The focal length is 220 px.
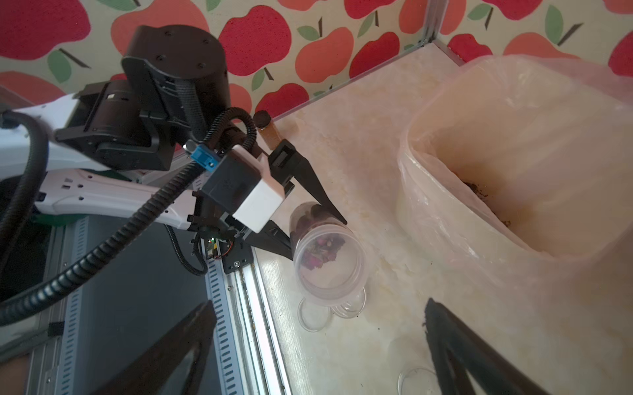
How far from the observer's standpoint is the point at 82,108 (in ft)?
0.663

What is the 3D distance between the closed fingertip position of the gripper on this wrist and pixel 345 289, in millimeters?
75

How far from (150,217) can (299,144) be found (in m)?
0.524

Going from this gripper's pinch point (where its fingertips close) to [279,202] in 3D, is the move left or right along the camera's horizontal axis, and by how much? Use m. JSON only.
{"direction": "left", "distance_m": 0.026}

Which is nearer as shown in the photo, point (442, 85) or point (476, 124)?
point (442, 85)

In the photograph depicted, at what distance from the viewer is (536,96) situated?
27.6cm

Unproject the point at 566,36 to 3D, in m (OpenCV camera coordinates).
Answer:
(0.494, -0.287, 0.438)

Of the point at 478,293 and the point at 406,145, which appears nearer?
the point at 406,145

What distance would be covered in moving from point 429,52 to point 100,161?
0.802 metres

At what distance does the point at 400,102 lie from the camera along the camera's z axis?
618mm

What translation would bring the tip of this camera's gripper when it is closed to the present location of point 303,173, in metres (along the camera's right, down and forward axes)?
(-0.015, -0.067, 0.127)

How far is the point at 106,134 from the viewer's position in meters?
0.183

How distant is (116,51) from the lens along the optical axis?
0.457 m

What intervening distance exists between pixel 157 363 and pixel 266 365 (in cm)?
46.2

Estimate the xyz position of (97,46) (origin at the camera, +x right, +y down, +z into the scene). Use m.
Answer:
(-0.442, -0.268, 0.441)

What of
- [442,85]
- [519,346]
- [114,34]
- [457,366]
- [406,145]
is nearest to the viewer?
[457,366]

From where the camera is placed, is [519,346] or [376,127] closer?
[519,346]

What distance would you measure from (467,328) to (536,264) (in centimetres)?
20.0

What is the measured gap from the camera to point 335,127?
0.627 m

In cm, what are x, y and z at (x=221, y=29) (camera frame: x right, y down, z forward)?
(-21.8, -33.7, 49.5)

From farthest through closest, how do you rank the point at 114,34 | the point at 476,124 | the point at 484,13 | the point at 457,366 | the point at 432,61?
the point at 432,61, the point at 484,13, the point at 114,34, the point at 476,124, the point at 457,366

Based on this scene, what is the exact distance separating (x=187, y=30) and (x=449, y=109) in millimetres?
291

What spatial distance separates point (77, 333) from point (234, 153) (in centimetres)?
74.1

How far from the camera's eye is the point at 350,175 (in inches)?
22.07

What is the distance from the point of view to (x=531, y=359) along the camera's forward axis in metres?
0.368

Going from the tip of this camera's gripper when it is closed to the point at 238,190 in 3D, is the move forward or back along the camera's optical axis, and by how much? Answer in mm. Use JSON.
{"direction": "forward", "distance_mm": 44}

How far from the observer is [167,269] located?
21.85 inches
